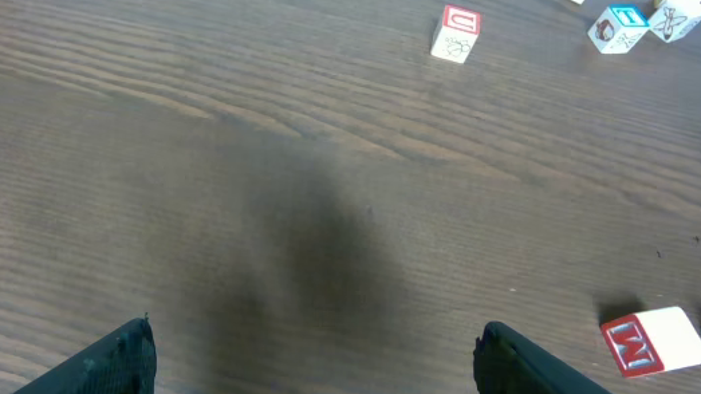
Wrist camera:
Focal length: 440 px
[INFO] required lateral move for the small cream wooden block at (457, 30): right
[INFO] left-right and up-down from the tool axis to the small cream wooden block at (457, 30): 112 mm to the right, 34 mm up
